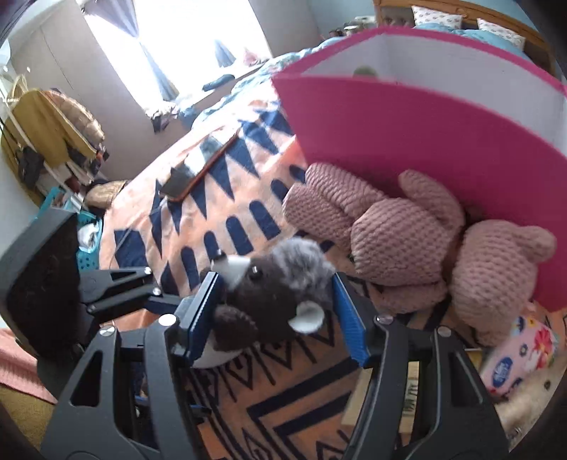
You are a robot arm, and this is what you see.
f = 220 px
### Please tell me the depth of pixel (242, 308) as seen from the camera.
The depth is 11.1 cm.

### At what distance from the camera does pixel (329, 272) appear?
The depth is 11.3 cm.

### Give me the depth of pixel (222, 44).
About 167.8 cm.

### Which one is farther, camera-wise: pixel (250, 146) or pixel (140, 85)?
Pixel (140, 85) is the farther one.

### Distance from pixel (222, 44) to pixel (329, 272)?
Approximately 253.0 cm.

### Depth to pixel (232, 296), please.
I'd say 11.3 cm.

### What's the z-distance of pixel (364, 267) from the camera?
The depth is 11.7 cm.

